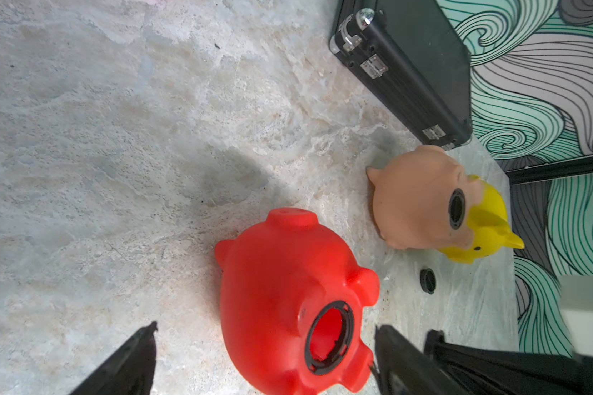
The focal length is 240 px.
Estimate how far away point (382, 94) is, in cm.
37.5
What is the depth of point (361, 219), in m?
0.33
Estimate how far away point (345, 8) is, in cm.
33.7
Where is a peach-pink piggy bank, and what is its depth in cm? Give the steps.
Pixel: (425, 191)
Endpoints: (424, 145), (424, 248)
Apparent size = 248 - 145 = 103 px
True size: about 11.7 cm
Distance from the camera = focal length * true size / apparent size = 240 * 11.7 / 103 = 27.3 cm
